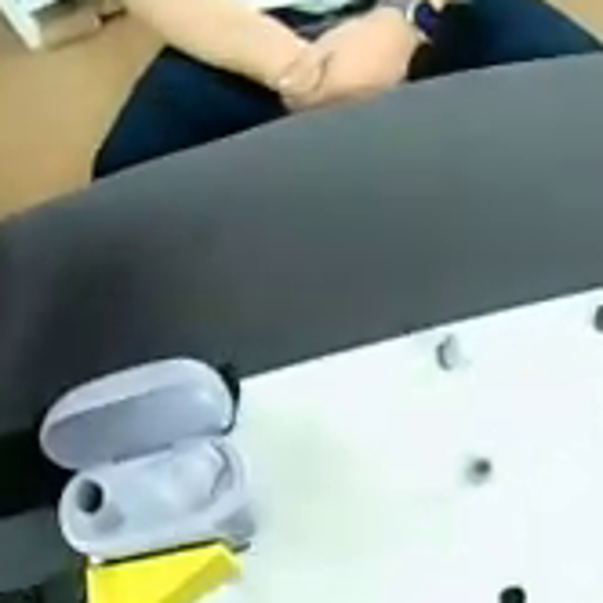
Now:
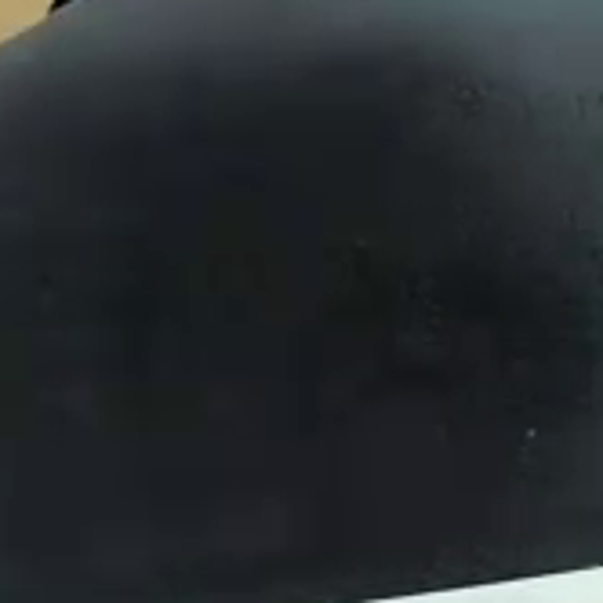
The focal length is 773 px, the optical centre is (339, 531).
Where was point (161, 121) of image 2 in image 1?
[331, 185]
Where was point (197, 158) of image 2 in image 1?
[352, 199]
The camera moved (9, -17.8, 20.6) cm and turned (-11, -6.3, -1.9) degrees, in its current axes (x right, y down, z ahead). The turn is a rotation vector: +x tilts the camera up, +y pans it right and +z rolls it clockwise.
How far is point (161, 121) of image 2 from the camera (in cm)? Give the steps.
Match in image 1: (331, 185)
Lens distortion: too large to triangulate
Depth by eye: about 16.5 cm
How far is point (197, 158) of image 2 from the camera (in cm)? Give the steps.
Match in image 1: (352, 199)
Lens distortion: too large to triangulate
Depth by eye: about 16.0 cm
